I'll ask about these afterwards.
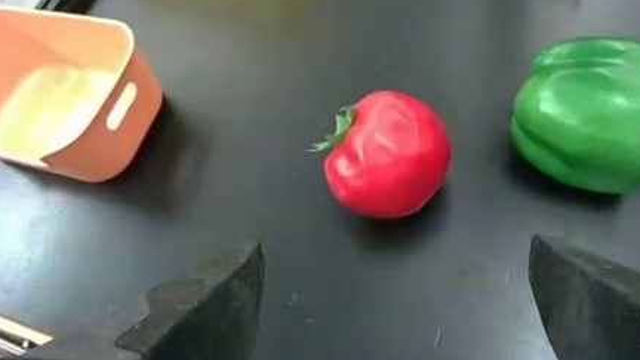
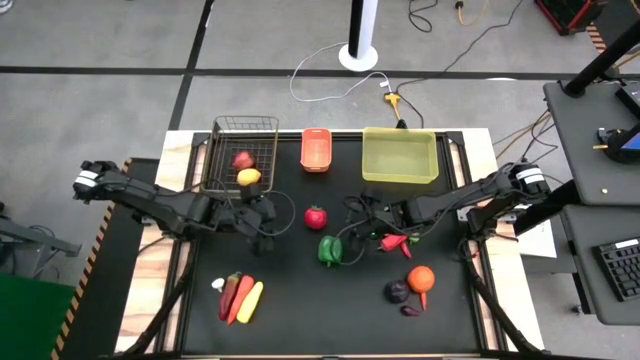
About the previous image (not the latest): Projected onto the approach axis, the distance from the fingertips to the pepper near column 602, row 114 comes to 4.8 inches.
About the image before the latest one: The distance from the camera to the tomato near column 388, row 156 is 9.3 inches.
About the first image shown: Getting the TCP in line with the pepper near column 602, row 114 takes 4.1 inches right and 0.1 inches up.
